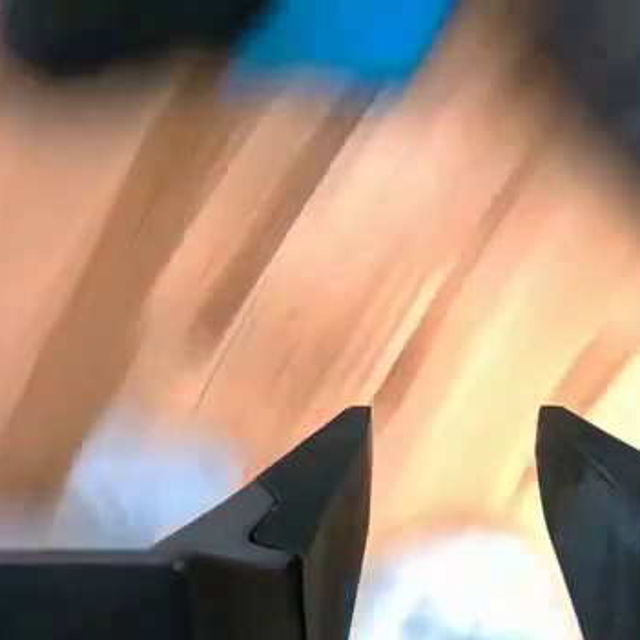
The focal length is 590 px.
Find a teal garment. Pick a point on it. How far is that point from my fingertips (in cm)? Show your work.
Where the fingertips would meet: at (462, 436), depth ≈ 11.0 cm
Teal garment: at (360, 42), depth ≈ 31.8 cm
Forward = object depth - fingertip depth = 31.8 - 11.0 = 20.8 cm
Right of the fingertips ≈ -3.6 cm
Down from the fingertips ≈ -17.6 cm
Distance = sqrt(forward^2 + right^2 + down^2) = sqrt(20.8^2 + (-3.6)^2 + (-17.6)^2) = 27.5 cm
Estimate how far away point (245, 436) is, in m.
0.321
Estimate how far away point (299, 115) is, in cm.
31.5
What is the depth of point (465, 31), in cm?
33.0
